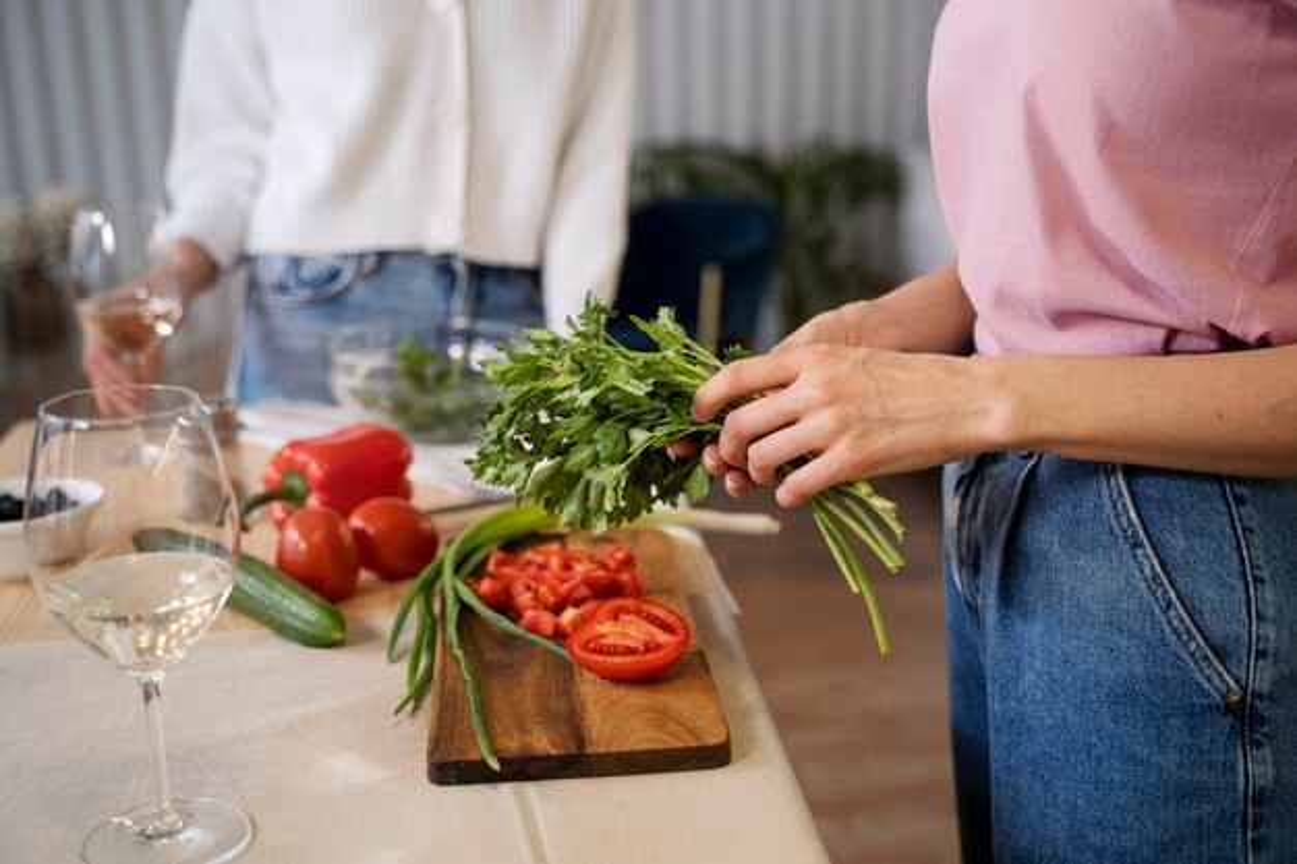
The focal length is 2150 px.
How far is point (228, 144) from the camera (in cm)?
237.2
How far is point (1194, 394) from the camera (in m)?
1.381
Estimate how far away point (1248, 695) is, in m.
1.389
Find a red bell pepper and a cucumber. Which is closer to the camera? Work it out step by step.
Red bell pepper: at (334, 471), depth ≈ 179.1 cm
Cucumber: at (264, 593), depth ≈ 158.1 cm
Comparison: 158.1 < 179.1
Closer: cucumber
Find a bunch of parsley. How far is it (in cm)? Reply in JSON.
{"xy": [626, 432], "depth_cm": 149.3}
